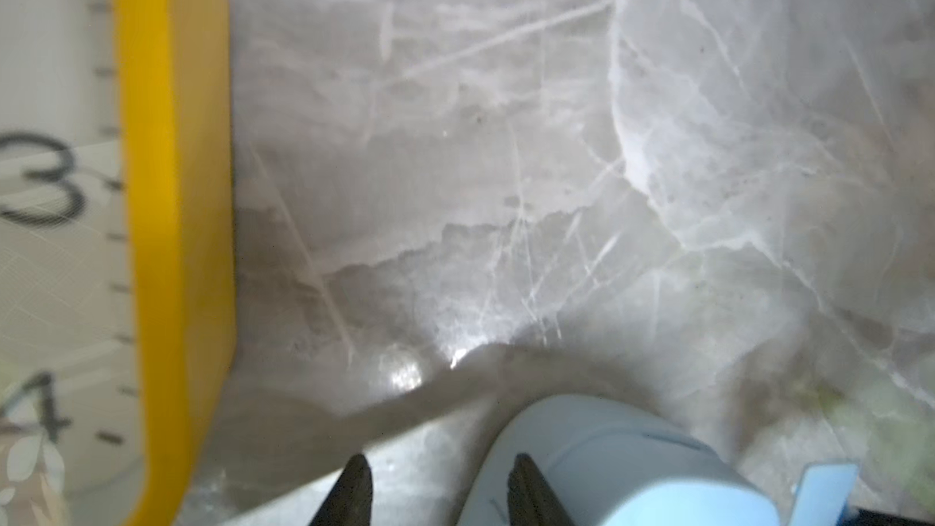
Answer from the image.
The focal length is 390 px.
Is the yellow clock @ (64, 275) to the gripper's left or to its right?
left
How big a vertical shift, in the gripper's frame, aims the gripper at the yellow clock @ (64, 275)? (Unit: centimetres) Positive means up.
+6.4
